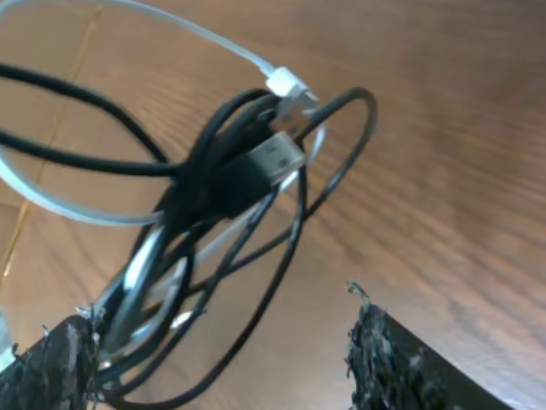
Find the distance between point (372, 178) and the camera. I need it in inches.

13.9 inches.

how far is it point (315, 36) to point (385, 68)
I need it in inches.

3.5 inches.

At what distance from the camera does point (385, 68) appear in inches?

14.3 inches.

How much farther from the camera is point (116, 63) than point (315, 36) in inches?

11.2 inches.

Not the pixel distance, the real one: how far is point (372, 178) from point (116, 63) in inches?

20.3 inches.

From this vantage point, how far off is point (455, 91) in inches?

12.8 inches.

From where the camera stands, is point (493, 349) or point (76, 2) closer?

Point (493, 349).

